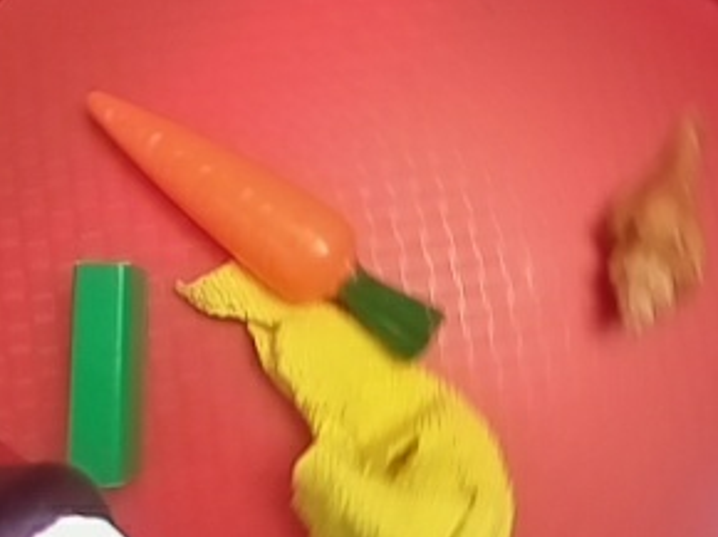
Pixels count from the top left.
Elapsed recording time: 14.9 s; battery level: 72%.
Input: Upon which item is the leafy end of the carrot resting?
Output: The leafy end of the carrot is resting on the yellow cloth.
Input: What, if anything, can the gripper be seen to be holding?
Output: Nothing that can be seen.
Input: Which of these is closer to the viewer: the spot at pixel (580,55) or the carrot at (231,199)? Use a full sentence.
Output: The spot at pixel (580,55) and the carrot at (231,199) differ in depth, and the closer of them is the carrot at (231,199).
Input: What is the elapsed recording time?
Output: 14.9 s
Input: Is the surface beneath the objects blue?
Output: No, the surface beneath the objects is red.
